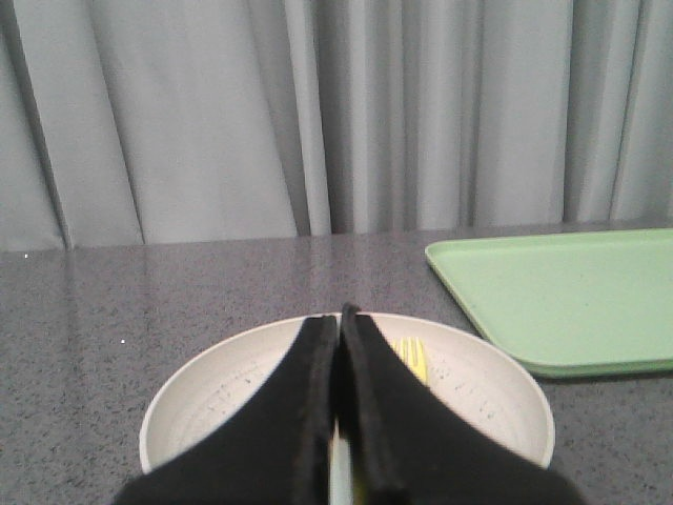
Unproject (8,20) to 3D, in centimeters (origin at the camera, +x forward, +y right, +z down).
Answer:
(56.4, -35.8, -22.7)

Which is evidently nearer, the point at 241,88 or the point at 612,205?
the point at 241,88

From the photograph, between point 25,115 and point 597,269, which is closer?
point 597,269

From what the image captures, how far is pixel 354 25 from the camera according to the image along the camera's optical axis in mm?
587

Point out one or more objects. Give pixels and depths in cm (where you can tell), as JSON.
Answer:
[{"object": "tray", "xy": [568, 300], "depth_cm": 42.7}, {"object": "plate", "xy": [222, 395], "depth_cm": 30.3}, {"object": "yellow fork", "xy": [412, 359]}]

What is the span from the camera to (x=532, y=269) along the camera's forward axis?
50.2 centimetres

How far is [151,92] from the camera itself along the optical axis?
59.8cm

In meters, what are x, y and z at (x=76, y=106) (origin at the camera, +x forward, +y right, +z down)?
(0.588, -0.295, -0.138)

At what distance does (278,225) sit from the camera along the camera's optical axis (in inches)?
25.72

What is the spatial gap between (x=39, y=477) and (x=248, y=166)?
0.425 metres

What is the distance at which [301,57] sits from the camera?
0.584m

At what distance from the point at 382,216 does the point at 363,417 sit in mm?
605

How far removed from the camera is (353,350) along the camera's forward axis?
100mm

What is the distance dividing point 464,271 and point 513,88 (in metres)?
0.265

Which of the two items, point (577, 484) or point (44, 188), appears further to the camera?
point (44, 188)

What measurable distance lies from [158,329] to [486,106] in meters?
0.465

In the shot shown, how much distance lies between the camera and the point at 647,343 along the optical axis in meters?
0.351

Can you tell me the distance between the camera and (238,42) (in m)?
0.583
